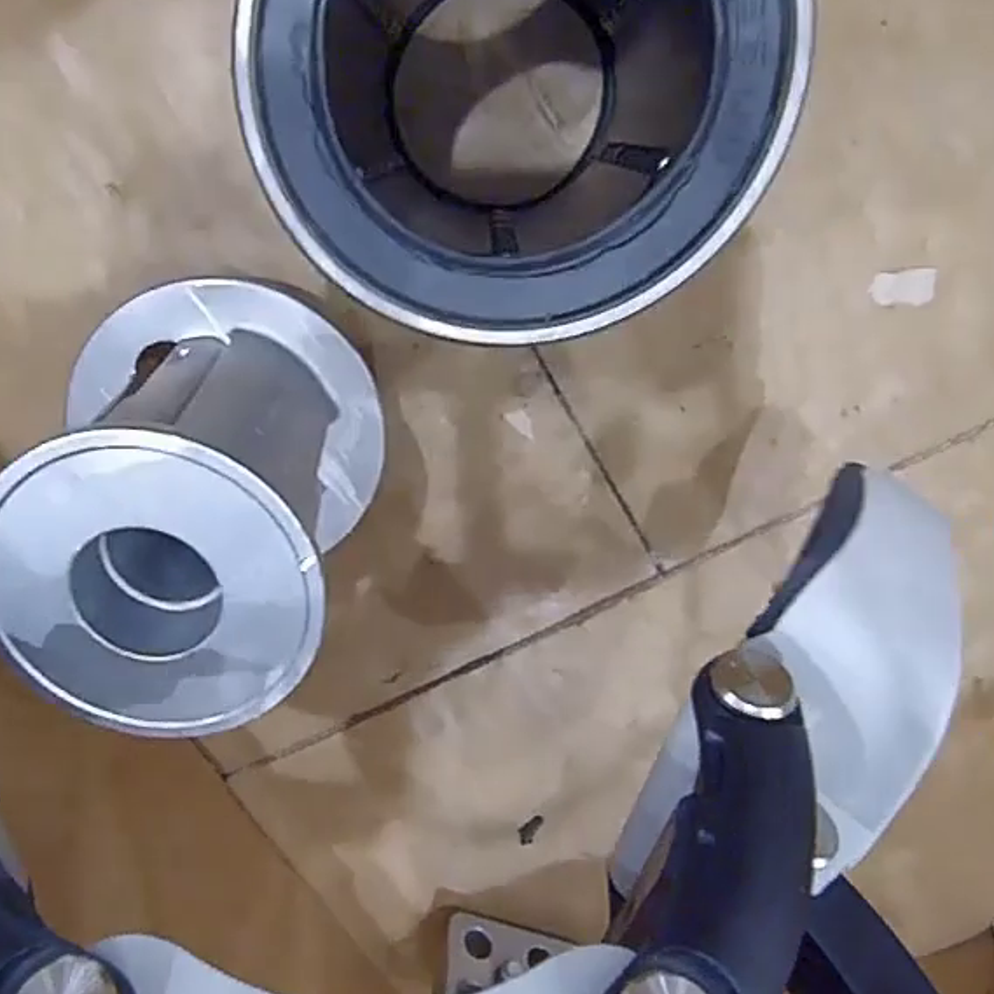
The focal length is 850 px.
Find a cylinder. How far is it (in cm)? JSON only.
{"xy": [147, 559], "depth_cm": 11.3}
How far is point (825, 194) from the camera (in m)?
0.141
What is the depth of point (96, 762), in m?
0.161
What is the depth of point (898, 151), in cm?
13.8
